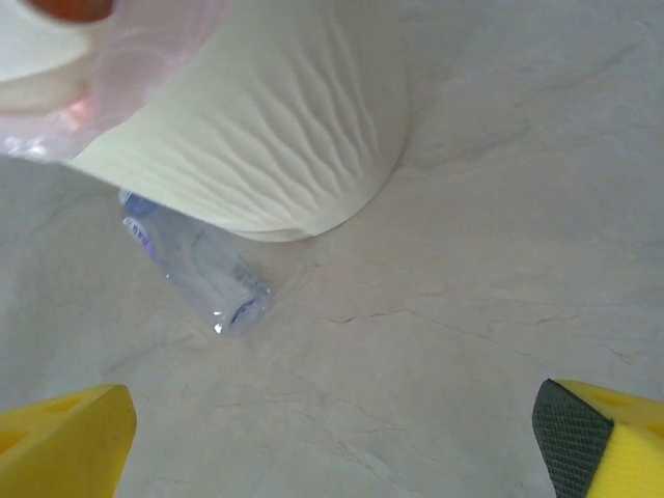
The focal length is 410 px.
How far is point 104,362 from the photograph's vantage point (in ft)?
1.264

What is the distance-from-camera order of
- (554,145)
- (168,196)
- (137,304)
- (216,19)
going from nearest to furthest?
1. (216,19)
2. (168,196)
3. (554,145)
4. (137,304)

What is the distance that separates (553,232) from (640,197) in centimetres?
6.1

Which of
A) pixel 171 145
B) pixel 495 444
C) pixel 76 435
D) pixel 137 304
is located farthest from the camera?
pixel 137 304

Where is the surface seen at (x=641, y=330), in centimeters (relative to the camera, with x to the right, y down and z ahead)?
(20.4, 5.2, 26.1)

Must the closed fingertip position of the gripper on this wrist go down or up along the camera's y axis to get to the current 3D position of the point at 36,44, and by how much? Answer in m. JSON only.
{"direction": "up", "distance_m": 0.094}

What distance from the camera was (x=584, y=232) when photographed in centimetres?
28.6

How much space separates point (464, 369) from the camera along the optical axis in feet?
0.945

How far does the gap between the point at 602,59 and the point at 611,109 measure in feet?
0.144

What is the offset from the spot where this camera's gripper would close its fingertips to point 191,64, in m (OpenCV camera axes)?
(-0.046, -0.095, 0.039)

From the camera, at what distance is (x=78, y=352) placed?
1.307 ft

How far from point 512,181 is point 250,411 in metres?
0.275

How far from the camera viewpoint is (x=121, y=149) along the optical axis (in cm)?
16.8

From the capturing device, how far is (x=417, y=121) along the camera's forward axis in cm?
34.9

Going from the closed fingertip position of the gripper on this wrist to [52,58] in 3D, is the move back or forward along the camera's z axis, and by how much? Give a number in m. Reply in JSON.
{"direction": "forward", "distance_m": 0.029}

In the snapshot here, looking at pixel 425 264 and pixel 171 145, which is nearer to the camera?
pixel 171 145

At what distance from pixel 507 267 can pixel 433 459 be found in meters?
0.145

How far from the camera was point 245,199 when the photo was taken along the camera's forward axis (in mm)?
249

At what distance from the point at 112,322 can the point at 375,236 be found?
0.880 feet

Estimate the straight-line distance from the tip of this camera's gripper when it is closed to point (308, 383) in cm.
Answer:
23.8

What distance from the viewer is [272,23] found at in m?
0.146

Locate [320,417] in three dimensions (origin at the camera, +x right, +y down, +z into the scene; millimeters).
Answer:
(-5, 128, 310)

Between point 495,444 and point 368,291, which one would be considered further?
point 368,291

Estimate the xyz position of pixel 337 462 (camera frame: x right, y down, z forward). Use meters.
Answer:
(0.008, 0.156, 0.298)

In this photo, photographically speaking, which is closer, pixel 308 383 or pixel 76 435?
pixel 76 435

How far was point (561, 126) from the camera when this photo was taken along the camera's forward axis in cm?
31.0

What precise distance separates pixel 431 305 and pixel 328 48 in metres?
0.198
